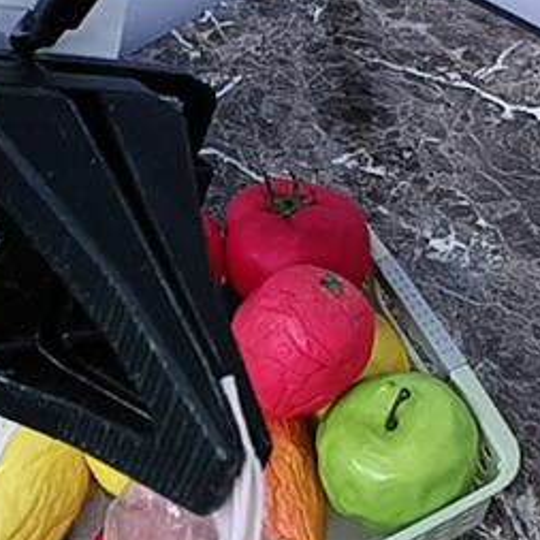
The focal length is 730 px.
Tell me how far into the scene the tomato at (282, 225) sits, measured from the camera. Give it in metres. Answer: 0.365
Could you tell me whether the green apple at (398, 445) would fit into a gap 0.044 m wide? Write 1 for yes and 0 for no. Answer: 0
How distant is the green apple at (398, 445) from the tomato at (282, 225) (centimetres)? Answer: 12.4
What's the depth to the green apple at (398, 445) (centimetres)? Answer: 31.4
